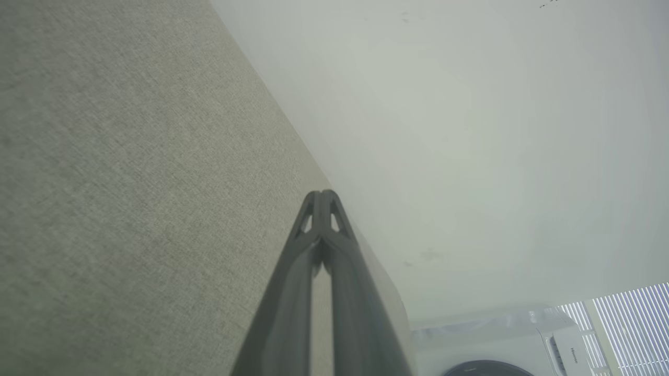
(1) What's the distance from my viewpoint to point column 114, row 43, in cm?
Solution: It's about 17.8 cm away.
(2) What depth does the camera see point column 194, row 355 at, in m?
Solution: The camera is 0.156 m from point column 194, row 355.
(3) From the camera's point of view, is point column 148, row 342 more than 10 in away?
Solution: No.
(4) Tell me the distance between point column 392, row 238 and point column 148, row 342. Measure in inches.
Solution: It's about 30.2 in.
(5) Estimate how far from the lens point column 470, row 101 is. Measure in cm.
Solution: 58.1 cm from the camera.
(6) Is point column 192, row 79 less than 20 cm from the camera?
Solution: No.
